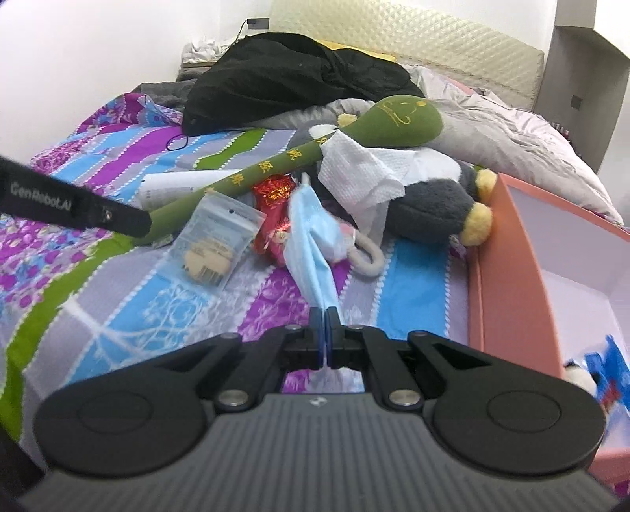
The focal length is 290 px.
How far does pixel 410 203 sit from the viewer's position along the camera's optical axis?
30.9cm

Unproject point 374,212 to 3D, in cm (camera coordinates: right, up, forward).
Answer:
(6.4, 3.7, 33.9)

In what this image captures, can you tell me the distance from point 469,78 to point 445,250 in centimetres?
167.7

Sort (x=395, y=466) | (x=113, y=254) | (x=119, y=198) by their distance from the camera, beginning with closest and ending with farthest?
(x=395, y=466) < (x=113, y=254) < (x=119, y=198)

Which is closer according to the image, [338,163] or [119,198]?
[338,163]

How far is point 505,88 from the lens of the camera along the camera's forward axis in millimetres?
1392

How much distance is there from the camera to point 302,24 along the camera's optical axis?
4.905ft

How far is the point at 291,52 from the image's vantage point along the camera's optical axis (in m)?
0.554

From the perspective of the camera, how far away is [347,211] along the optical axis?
0.365 metres

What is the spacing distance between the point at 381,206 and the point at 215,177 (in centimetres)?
21.1

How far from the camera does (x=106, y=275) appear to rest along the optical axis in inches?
10.24

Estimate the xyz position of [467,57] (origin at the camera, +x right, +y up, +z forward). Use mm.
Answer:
(910, 1144, 1364)

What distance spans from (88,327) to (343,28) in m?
1.934

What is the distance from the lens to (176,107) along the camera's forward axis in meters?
0.710

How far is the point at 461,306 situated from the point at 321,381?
184 mm

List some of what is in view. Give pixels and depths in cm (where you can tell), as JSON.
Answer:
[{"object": "pale blue pleated face mask", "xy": [311, 232]}, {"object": "salmon cardboard box", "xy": [512, 256], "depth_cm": 22.2}]

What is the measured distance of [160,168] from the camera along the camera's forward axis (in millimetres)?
453

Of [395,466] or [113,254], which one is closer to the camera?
[395,466]
